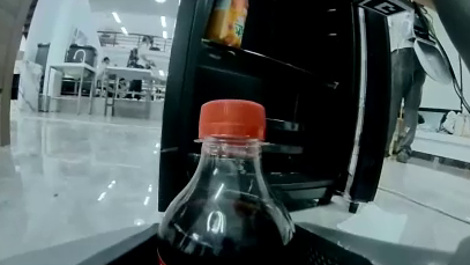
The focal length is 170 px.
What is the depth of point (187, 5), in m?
0.18
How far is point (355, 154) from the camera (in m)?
0.29
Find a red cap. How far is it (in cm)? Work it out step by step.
Position in the image: (232, 119)
Endpoints: (232, 100), (232, 138)
Apparent size = 138 - 100 = 38 px
Actual size ≈ 2.1 cm
Depth = focal length · actual size / apparent size = 170 · 2.1 / 38 = 9.4 cm
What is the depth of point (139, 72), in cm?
246.2
